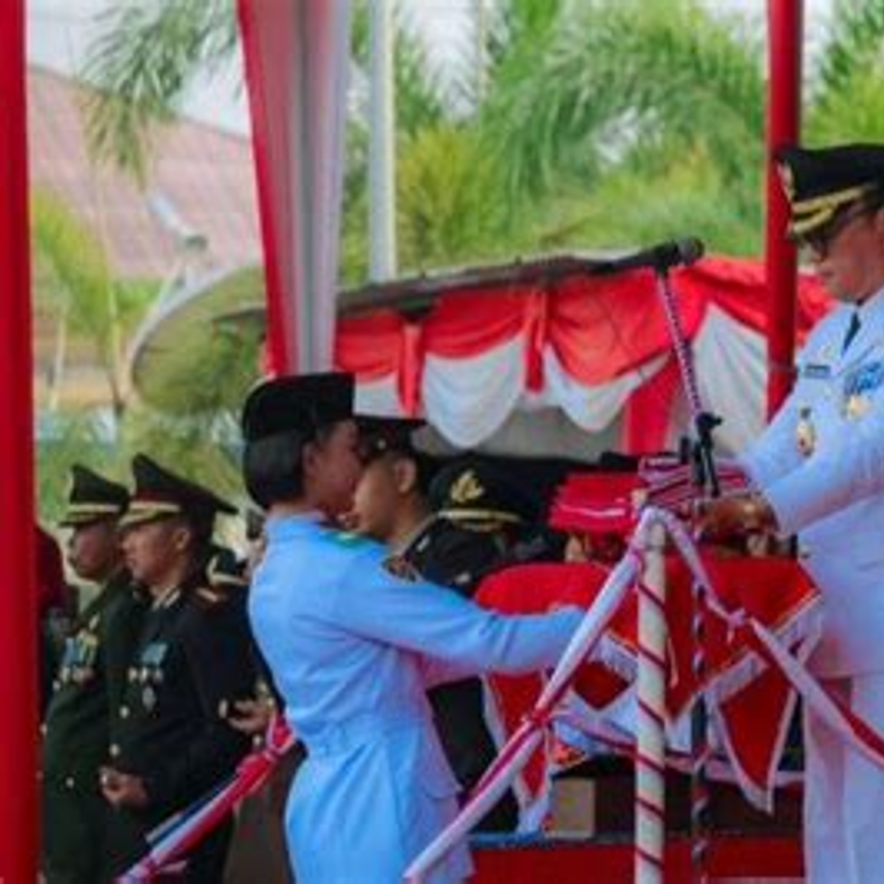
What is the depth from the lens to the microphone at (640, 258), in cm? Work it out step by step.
Edges: (593, 275), (702, 240)
Actual span across the view ≈ 24.0 cm
Span in pixels = √((702 - 593)² + (275 - 240)²) = 114 px
Focal length ≈ 7540 px
Distance = focal length × actual span / span in pixels = 7540 × 24.0 / 114 = 1587.4 cm
